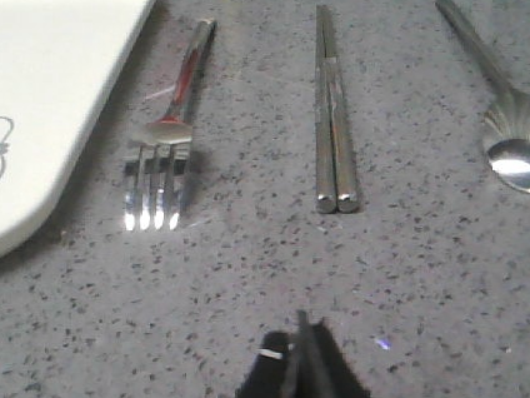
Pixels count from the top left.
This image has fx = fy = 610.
how far forward along the tool axis is the spoon @ 518,110 relative to the finger tips
In centimeters, please.

About 15.1 cm, forward only.

How far should the end effector advance along its axis to be level with the silver fork @ 165,135? In centimeters, please.

That'd be 13.1 cm.

Using the camera on the wrist, should the hand be nudged up or down to point right at the silver fork @ 165,135?

Head up to aim at the silver fork @ 165,135.

Report the spoon @ 518,110's offset above or below the gripper's aim line in the gripper's frame. In centimeters, please.

Moving 2.0 cm up aligns it.

can u tell if the spoon @ 518,110 is left or right of gripper

For the spoon @ 518,110, it's right.

How far do I shift left or right to line up with the silver fork @ 165,135? In centimeters, please.

Looks like 5.1 cm to the left.

